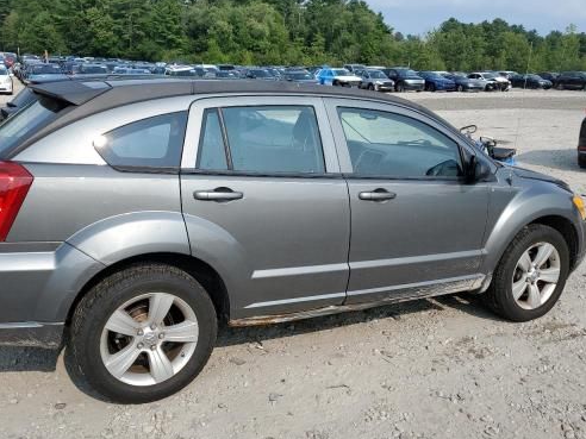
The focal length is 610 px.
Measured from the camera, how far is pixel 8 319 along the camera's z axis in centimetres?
302

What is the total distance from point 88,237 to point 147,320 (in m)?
0.59

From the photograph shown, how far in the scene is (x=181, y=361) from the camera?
3.45 meters

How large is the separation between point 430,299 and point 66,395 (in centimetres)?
302

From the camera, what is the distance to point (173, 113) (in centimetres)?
336

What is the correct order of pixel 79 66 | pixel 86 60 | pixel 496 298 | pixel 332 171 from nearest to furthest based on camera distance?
pixel 332 171 < pixel 496 298 < pixel 79 66 < pixel 86 60

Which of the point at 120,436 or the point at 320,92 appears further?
the point at 320,92

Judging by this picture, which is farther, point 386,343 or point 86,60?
point 86,60

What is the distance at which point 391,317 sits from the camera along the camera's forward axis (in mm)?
4729

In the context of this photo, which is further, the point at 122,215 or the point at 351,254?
the point at 351,254

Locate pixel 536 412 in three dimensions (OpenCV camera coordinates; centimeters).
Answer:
(138, 110, 352)

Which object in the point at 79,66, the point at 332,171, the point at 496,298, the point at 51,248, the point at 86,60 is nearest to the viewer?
the point at 51,248

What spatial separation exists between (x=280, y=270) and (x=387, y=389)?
38.2 inches

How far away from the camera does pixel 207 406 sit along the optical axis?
3.43 metres

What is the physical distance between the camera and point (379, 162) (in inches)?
163

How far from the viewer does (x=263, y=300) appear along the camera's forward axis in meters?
3.64

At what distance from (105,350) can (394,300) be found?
6.39ft

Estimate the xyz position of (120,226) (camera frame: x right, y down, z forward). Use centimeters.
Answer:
(-88, 4, 311)

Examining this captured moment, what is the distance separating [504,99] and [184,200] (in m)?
38.5

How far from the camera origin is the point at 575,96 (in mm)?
46296

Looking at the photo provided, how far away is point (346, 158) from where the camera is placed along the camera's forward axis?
12.6ft

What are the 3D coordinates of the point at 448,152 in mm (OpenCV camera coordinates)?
(1072, -459, 4314)

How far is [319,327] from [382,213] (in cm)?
106
